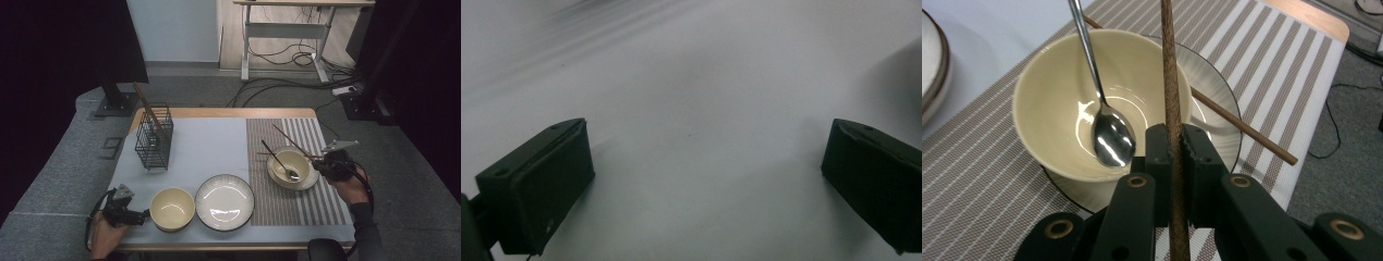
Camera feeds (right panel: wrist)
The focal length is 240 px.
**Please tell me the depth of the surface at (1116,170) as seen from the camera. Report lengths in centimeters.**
~19.1 cm

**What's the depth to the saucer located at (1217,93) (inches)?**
~9.2 in

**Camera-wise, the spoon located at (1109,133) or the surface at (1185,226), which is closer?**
the surface at (1185,226)

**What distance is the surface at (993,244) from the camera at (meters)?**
~0.183 m

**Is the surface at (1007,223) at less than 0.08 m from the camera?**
no

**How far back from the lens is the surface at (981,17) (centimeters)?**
~27.3 cm

